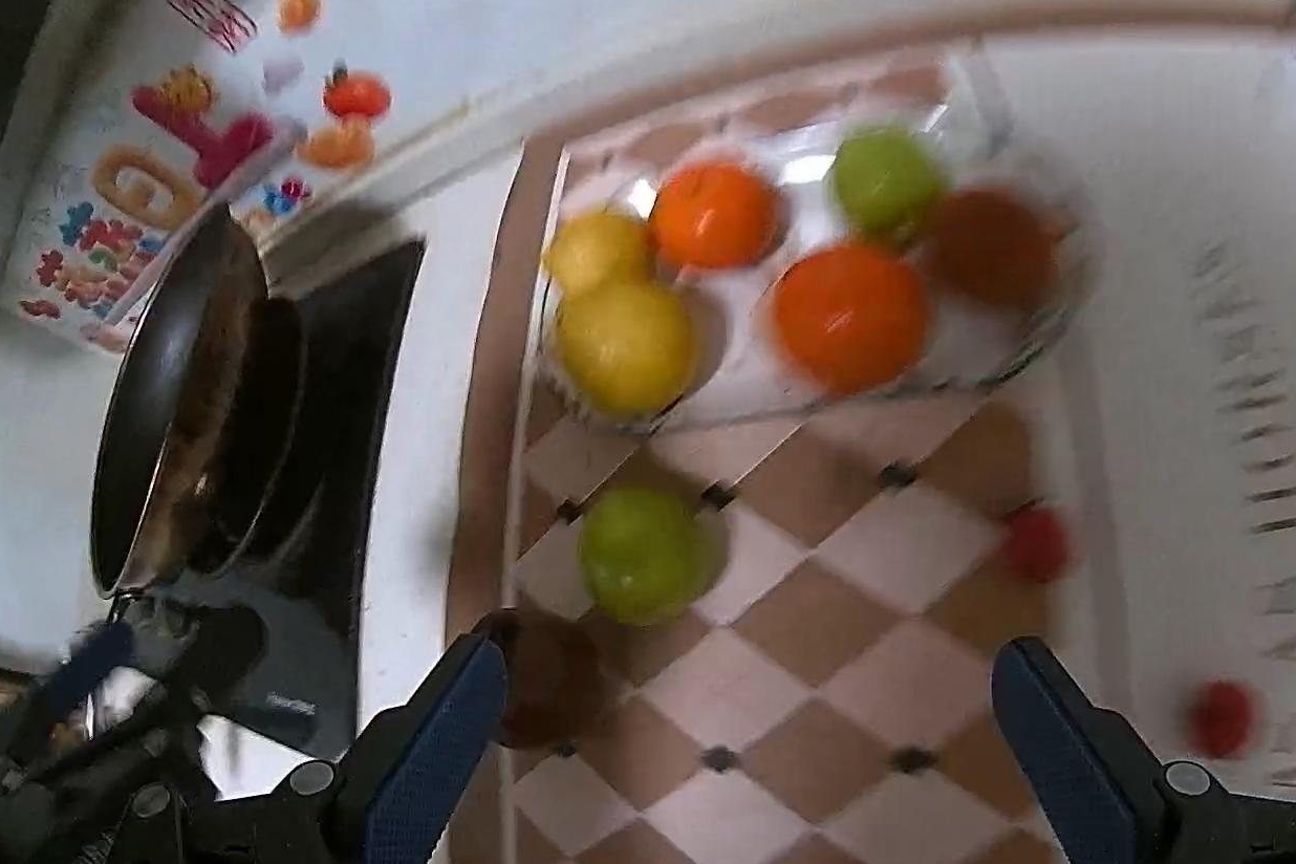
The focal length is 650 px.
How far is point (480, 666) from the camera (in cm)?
10.0
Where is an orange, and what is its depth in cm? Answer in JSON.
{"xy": [852, 306], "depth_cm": 24.3}
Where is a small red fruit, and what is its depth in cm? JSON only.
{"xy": [1225, 709], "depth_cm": 18.0}
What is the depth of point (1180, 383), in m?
0.240
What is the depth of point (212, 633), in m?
0.125
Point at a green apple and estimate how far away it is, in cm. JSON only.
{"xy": [643, 553], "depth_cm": 25.2}
